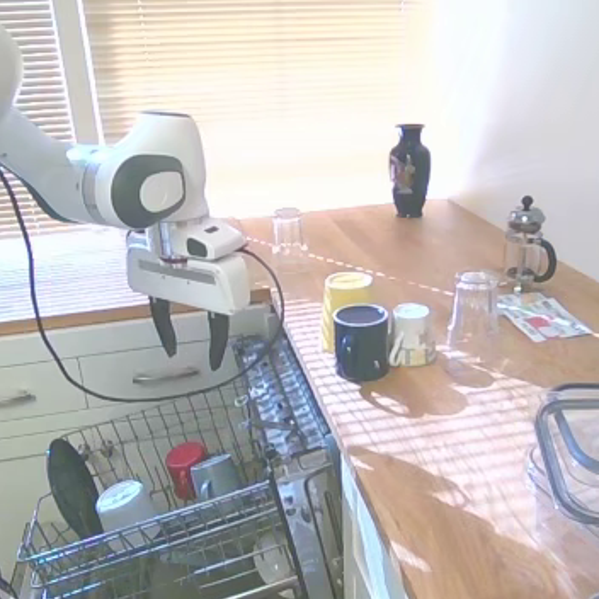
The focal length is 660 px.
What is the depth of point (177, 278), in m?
0.903
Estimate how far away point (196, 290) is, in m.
0.890
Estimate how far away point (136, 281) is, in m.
0.954
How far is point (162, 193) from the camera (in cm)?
77.8
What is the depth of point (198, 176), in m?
0.844
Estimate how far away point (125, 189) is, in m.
0.744
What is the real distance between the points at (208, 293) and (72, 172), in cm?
22.6
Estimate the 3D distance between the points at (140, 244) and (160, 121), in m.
0.193
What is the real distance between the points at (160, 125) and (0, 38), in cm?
24.4
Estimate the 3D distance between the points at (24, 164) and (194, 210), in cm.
20.8
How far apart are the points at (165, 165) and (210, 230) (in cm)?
11.6
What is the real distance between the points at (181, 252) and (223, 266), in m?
0.059
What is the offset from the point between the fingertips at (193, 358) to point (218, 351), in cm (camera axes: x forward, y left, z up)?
-3.7, -4.2, 1.2
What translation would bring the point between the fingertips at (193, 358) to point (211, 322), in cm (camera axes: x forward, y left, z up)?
-6.4, -3.6, 5.3
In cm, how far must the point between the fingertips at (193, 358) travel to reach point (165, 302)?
9.1
